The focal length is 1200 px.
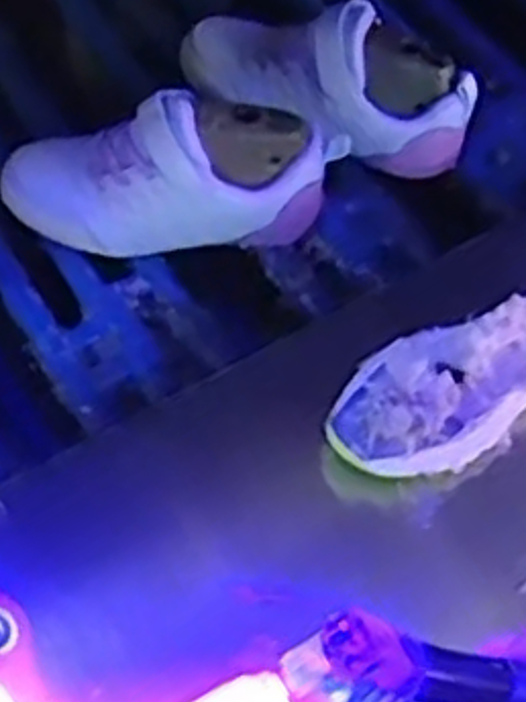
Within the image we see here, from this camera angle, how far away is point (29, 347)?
67.2cm

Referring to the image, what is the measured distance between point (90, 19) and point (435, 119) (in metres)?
0.274

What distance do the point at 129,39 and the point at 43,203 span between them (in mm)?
189

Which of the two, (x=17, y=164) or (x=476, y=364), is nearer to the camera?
(x=476, y=364)

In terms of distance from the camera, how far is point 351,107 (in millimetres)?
715

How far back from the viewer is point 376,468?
0.577m

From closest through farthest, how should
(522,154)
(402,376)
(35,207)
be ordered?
(402,376)
(35,207)
(522,154)

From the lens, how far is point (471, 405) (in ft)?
1.946

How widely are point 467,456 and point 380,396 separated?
53 mm

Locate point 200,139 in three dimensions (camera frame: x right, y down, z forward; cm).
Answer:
(-3.4, -11.6, 65.4)

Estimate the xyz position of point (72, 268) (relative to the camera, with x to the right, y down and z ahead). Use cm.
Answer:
(-11.3, -4.9, 70.6)

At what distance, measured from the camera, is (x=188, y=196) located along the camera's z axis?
666 mm

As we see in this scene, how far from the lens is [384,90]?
71.3 cm

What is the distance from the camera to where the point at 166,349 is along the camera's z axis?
2.229 ft

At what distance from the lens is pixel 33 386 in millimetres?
658

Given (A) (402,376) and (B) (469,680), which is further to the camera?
(A) (402,376)

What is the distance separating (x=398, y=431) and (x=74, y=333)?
8.14 inches

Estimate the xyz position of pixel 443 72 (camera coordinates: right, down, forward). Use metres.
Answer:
(0.107, -0.166, 0.708)

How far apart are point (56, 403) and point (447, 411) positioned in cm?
21.5

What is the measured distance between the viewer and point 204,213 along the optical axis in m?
0.676

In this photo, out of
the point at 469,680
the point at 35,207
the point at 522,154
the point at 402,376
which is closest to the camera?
the point at 469,680

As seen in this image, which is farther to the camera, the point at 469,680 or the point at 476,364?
the point at 476,364

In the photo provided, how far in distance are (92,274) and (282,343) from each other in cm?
12.0
